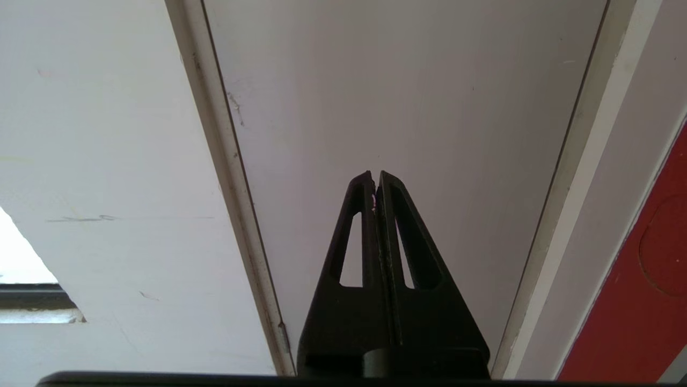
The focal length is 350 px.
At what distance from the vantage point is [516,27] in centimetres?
45.2

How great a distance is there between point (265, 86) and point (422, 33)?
231mm

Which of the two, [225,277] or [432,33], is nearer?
[432,33]

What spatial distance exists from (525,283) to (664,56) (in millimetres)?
445

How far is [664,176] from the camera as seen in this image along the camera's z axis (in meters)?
0.498

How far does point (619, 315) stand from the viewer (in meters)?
0.595

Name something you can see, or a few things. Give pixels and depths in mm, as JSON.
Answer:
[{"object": "plain white door", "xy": [402, 97], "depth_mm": 508}]

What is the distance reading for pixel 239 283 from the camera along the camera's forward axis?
0.704 metres

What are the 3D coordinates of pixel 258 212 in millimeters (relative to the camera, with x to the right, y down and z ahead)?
(-158, 26, 639)

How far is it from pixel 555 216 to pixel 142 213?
72.6cm

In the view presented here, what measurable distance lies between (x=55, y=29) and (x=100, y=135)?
148 millimetres

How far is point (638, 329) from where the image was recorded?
555mm

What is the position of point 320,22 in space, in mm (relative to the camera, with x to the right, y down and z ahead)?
(-34, -231, 459)

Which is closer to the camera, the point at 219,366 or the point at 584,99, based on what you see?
the point at 584,99

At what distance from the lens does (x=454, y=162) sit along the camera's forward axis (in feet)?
1.848

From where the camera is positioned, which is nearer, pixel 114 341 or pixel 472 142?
pixel 472 142

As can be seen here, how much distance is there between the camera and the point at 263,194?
2.019ft

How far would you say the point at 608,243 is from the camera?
1.936ft
